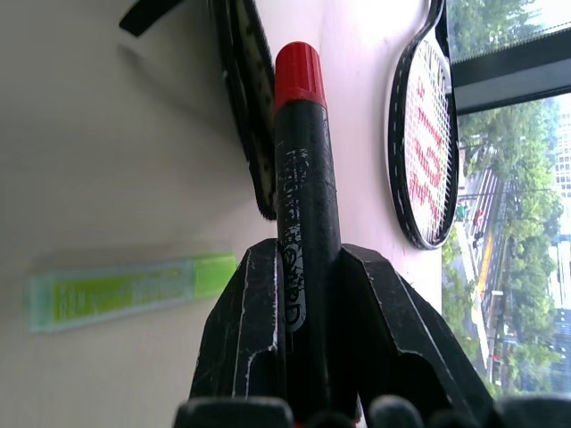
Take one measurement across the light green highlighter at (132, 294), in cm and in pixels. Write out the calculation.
True span ≈ 1.8 cm
Edges: (129, 264), (134, 312)
Span in pixels = √((134 − 129)² + (312 − 264)²) = 48 px
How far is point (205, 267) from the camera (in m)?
0.153
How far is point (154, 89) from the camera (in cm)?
14.1
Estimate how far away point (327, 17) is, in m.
0.263
